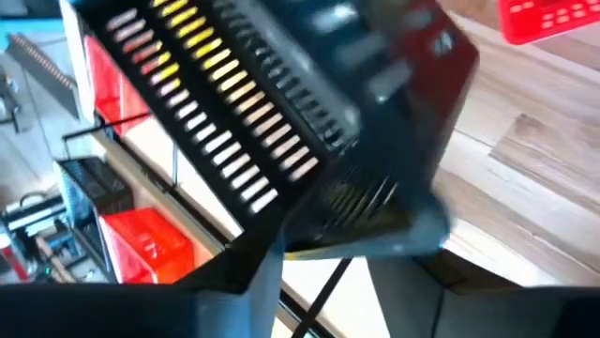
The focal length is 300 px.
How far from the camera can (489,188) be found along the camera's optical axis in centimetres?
27.9

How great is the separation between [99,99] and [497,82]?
2.050 feet

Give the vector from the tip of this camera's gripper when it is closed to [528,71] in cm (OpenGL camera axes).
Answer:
(16.3, 9.6, -12.1)

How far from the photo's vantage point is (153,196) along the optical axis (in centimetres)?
38.7

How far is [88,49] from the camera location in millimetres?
545

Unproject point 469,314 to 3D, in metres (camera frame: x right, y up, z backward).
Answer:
(0.029, -0.025, -0.052)

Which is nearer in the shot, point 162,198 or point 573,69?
point 573,69

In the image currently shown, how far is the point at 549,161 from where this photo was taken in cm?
24.4

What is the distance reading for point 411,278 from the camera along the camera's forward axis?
0.235ft

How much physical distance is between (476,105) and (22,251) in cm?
447.5

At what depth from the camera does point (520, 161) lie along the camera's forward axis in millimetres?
256

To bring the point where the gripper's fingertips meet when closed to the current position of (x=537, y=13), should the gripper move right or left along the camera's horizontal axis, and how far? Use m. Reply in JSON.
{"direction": "right", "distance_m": 0.132}

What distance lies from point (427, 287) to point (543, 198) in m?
0.26

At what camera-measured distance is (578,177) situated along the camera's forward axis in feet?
0.78

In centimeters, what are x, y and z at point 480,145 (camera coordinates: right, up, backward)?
(16.0, 2.3, -27.0)

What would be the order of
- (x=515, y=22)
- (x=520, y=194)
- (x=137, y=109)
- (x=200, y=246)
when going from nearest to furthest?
(x=515, y=22)
(x=520, y=194)
(x=200, y=246)
(x=137, y=109)

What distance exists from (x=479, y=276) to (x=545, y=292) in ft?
0.08

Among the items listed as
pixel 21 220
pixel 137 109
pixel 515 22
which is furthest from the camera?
pixel 21 220

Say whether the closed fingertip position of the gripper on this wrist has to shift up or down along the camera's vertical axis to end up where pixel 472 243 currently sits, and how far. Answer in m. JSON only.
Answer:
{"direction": "down", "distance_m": 0.055}

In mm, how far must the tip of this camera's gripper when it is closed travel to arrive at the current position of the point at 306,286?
437

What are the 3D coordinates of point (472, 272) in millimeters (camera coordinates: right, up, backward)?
(36, -21, -63)

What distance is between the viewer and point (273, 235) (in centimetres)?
8.3

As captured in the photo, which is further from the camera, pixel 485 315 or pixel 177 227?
pixel 177 227

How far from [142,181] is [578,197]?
459 mm

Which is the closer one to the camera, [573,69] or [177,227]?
[573,69]

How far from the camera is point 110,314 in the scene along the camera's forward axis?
34mm

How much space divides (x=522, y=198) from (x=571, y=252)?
0.06m
